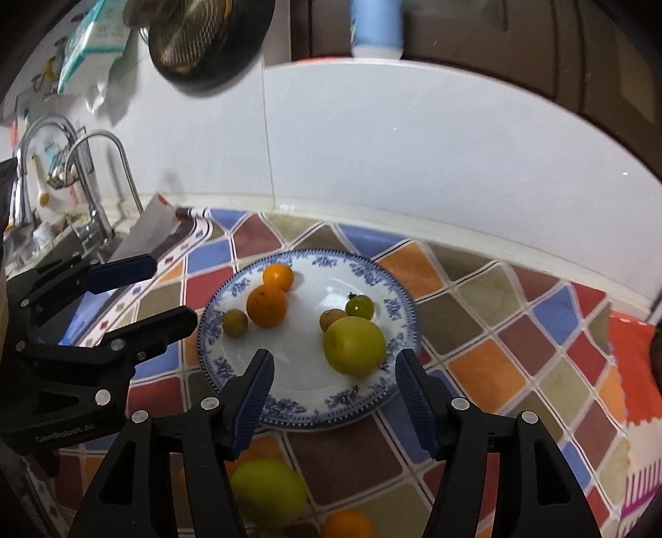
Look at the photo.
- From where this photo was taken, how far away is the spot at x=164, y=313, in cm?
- approx. 10.2 centimeters
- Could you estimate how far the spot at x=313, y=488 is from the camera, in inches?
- approx. 5.5 inches
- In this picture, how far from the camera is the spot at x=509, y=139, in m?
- approx. 0.193 meters
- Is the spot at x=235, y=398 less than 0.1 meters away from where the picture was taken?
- yes
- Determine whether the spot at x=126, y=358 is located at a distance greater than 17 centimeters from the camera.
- no
